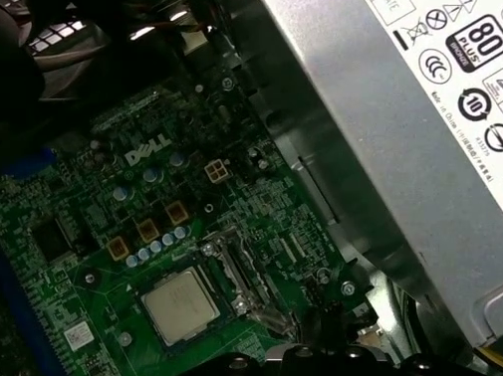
[request] Determine whether the cpu is wider than 0.8 inches.
A: No B: Yes
[reply] B: Yes
[request] Estimate the distance between the camera and the big grey power supply.
A: 5.8 inches B: 3.2 inches
[reply] B: 3.2 inches
[request] dist the cpu at column 180, row 304 to the big grey power supply at column 456, row 66?
A: 3.3 inches B: 7.3 inches
[reply] B: 7.3 inches
